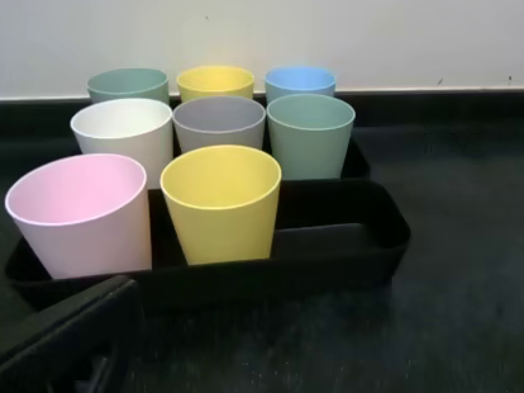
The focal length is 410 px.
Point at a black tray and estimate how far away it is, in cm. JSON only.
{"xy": [341, 240], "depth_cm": 33.6}
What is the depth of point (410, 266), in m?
0.321
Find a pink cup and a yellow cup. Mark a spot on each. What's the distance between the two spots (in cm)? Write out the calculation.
Pink cup: pixel (76, 203), depth ≈ 27.3 cm
Yellow cup: pixel (219, 181), depth ≈ 29.1 cm
Gap across the image ≈ 9.3 cm
Depth gap = 29.1 - 27.3 = 1.8 cm
Distance = √(gap across the image² + depth gap²) = √(9.3² + 1.8²) = 9.5 cm
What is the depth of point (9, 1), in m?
0.388
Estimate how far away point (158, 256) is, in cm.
31.1
